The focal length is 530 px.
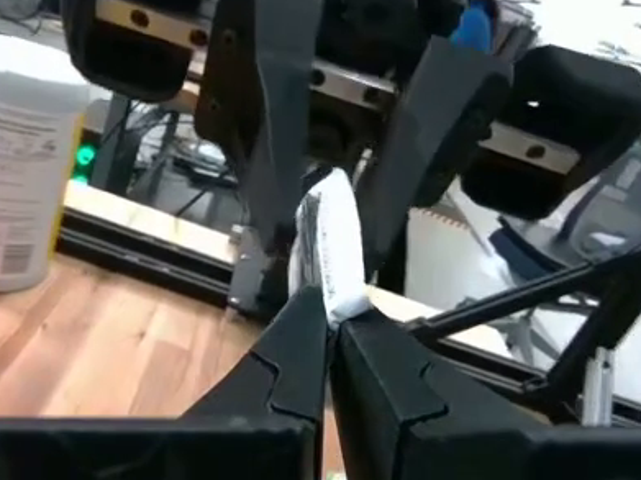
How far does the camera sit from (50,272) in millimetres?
540

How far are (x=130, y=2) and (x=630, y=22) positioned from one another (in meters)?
4.761

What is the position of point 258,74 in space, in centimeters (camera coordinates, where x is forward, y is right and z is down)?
(14.4, -1.7, -4.5)

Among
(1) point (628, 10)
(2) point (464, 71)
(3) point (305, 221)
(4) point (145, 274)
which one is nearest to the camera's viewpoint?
(3) point (305, 221)

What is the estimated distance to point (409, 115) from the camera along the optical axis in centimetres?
15.2

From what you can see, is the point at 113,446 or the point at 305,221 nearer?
the point at 113,446

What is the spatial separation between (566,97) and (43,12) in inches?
212.77

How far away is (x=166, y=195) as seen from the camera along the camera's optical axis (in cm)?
226.4

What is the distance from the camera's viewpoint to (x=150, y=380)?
1.527ft

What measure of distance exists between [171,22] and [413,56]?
8.2cm

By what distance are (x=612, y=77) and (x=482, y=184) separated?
56mm

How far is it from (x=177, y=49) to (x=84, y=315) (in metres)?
0.394

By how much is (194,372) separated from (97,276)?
0.555 feet

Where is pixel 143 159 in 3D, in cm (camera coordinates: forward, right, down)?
(224.4, -77.1, -34.9)

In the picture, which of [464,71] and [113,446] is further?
[464,71]

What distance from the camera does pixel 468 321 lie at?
0.638 m

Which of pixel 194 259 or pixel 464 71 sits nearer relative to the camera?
pixel 464 71

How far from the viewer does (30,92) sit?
404 mm

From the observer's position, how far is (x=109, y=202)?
709 millimetres

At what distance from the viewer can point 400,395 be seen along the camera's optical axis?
2.59 inches

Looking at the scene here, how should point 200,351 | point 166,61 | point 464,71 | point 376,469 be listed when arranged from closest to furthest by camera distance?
1. point 376,469
2. point 464,71
3. point 166,61
4. point 200,351

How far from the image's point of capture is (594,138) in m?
0.188

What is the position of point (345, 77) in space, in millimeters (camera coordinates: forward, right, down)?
(177, 8, -54)
